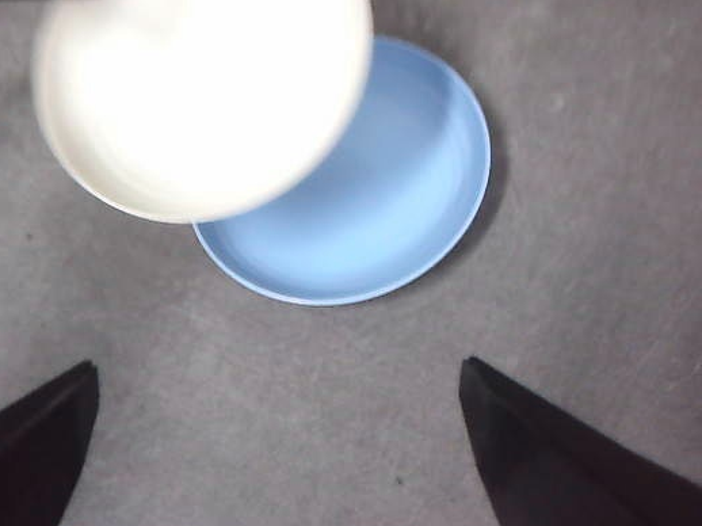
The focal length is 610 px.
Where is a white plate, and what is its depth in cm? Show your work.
Location: (201, 58)
Endpoints: (31, 66), (367, 66)
Size in pixels = 367 - 31 = 336 px
Actual size: about 20.4 cm
Distance from the camera = focal length * actual size / size in pixels = 610 * 20.4 / 336 = 37.0 cm
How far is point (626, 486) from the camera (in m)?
0.076
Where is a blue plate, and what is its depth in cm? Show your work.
Location: (377, 195)
Endpoints: (266, 296), (469, 87)
Size in pixels = sqrt((469 - 266)^2 + (296 - 87)^2) = 291 px
Actual size: about 18.8 cm
Distance from the camera = focal length * actual size / size in pixels = 610 * 18.8 / 291 = 39.4 cm
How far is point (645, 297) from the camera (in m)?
0.342
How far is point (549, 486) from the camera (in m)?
0.089
